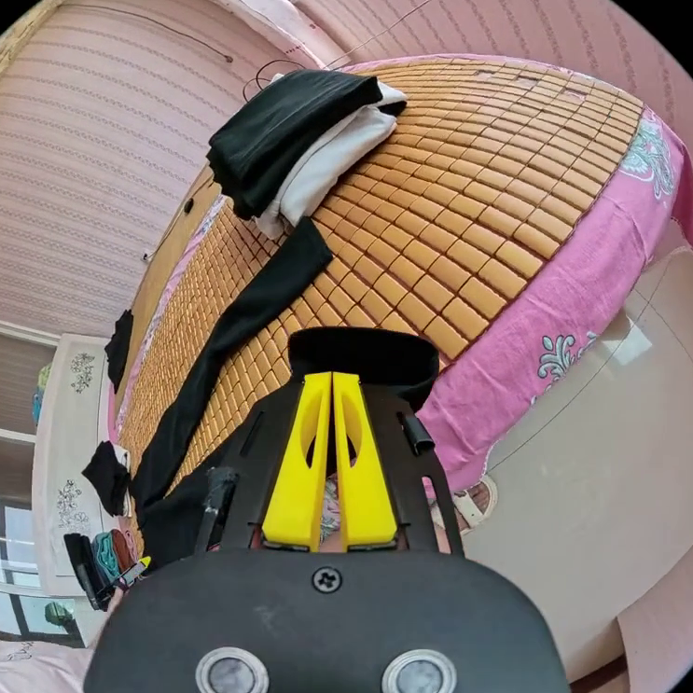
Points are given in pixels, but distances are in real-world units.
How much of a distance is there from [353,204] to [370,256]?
0.105 metres

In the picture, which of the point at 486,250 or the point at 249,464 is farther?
the point at 486,250

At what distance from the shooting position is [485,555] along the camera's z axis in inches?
20.28

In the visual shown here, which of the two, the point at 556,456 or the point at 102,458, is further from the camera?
the point at 102,458

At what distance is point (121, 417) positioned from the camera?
1.087 metres

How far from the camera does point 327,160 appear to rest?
1.120 feet

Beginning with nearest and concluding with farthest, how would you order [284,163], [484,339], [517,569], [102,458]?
[484,339], [284,163], [517,569], [102,458]

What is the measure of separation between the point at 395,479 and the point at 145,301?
5.367 feet

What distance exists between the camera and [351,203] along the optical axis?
35.0 centimetres

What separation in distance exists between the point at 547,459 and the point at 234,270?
870mm

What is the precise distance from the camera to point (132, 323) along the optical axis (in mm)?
1388

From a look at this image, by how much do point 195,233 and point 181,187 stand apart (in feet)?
3.106

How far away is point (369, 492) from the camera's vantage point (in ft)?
0.212

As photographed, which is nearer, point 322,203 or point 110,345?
point 322,203

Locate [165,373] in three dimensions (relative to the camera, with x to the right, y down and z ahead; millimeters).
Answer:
(-544, 70, 676)

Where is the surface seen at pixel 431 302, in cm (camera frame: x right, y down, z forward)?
(8.0, -4.2, 24.3)

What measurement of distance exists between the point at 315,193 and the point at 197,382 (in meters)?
0.393

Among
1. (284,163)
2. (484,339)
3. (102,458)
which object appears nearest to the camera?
(484,339)

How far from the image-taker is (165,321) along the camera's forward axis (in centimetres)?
80.7

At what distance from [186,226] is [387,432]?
4.474 ft

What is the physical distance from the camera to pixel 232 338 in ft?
1.348

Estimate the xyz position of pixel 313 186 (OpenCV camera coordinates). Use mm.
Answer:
(-45, -240, 355)

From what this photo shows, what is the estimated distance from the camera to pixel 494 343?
0.666 feet
